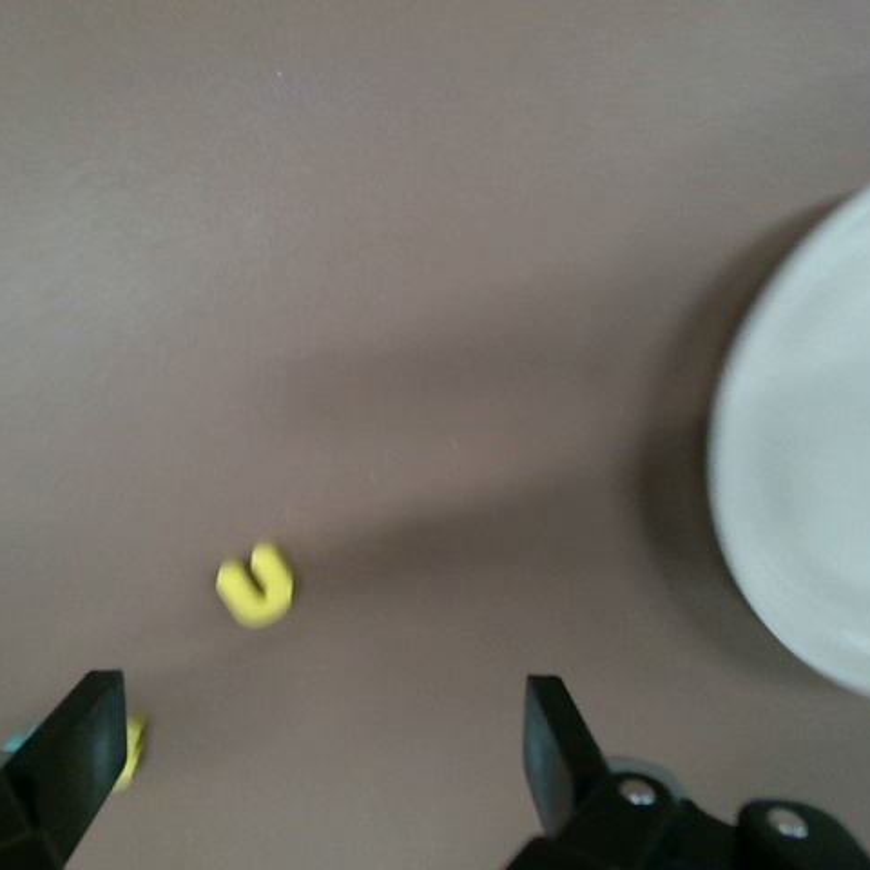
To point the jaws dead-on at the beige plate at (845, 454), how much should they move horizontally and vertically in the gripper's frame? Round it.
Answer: right: 7 inches / up: 2 inches
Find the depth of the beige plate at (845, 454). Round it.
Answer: 10 inches
